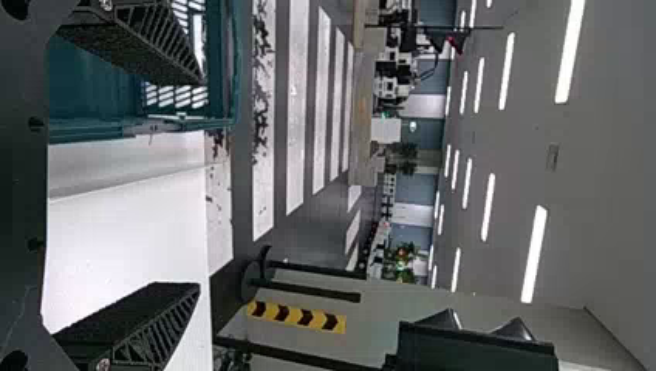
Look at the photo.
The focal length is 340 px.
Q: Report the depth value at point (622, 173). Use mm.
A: 2481 millimetres
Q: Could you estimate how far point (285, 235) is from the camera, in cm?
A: 340.0 centimetres
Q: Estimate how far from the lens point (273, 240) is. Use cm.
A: 310.3 centimetres
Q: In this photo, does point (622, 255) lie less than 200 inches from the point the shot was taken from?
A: yes
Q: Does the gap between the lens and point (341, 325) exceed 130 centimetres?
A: yes
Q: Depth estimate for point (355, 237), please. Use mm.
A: 8246 millimetres
